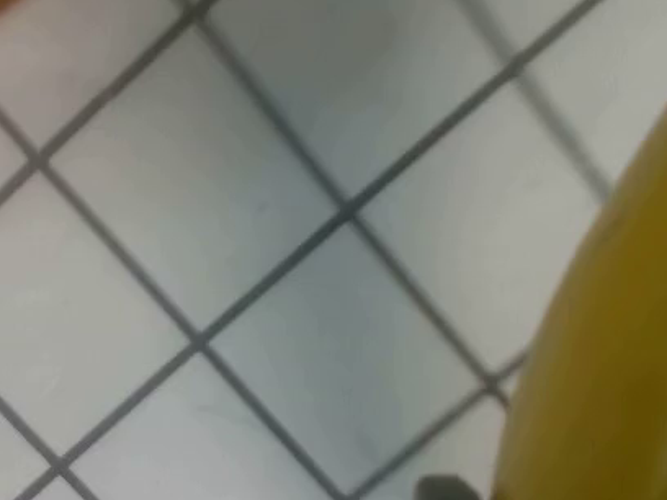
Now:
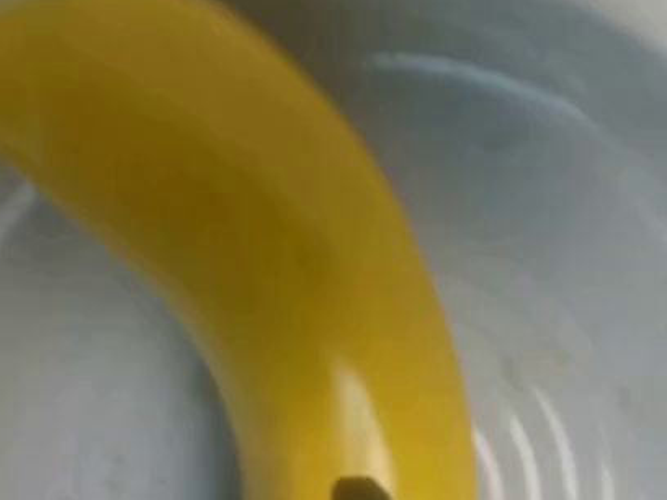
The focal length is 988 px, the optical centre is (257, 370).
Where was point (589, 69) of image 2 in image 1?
out of view
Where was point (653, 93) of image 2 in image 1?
out of view
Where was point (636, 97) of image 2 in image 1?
out of view
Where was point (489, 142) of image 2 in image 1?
out of view
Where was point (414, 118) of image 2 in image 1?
out of view
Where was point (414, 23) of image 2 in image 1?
out of view
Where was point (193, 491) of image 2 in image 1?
out of view
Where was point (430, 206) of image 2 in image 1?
out of view
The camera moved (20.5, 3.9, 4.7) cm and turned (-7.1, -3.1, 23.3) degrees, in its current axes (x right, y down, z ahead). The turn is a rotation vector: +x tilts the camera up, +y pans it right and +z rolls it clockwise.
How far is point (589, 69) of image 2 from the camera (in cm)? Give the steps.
In image 1: out of view, so can't triangulate
Depth by eye ≈ 16.2 cm
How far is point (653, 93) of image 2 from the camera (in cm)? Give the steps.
In image 1: out of view, so can't triangulate
Depth by eye ≈ 16.2 cm
